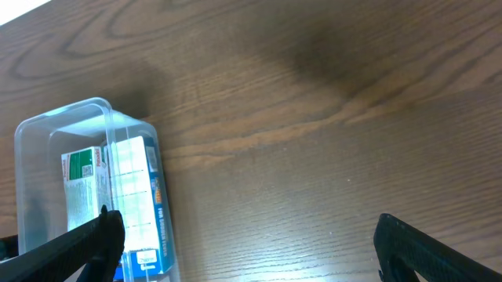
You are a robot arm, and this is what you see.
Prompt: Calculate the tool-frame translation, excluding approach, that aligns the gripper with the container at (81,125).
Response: Left by 19.4 cm, down by 3.5 cm.

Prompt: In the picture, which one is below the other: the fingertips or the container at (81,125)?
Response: The fingertips.

